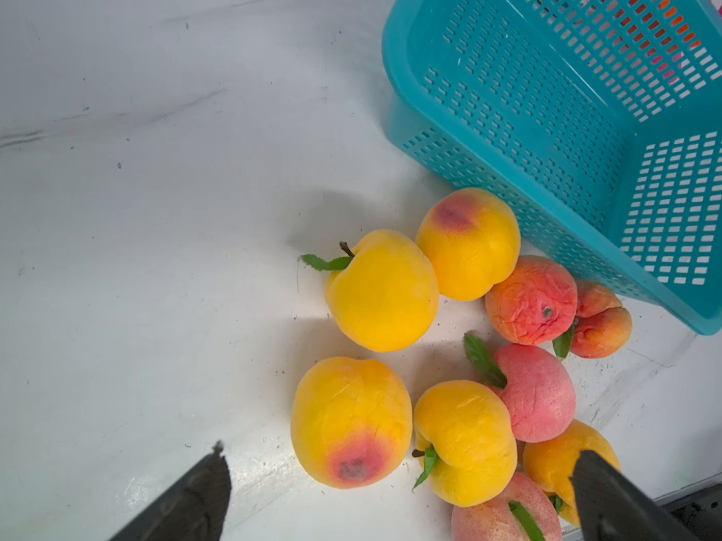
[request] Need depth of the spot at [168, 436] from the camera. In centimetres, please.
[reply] 22.7 centimetres
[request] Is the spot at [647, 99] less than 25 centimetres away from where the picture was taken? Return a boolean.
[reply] false
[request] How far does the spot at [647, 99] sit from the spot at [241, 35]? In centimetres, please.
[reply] 41.0 centimetres
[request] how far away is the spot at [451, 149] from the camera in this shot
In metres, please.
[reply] 0.228 metres
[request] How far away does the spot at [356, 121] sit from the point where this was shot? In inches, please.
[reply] 10.9 inches
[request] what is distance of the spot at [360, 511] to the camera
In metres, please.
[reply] 0.266 metres
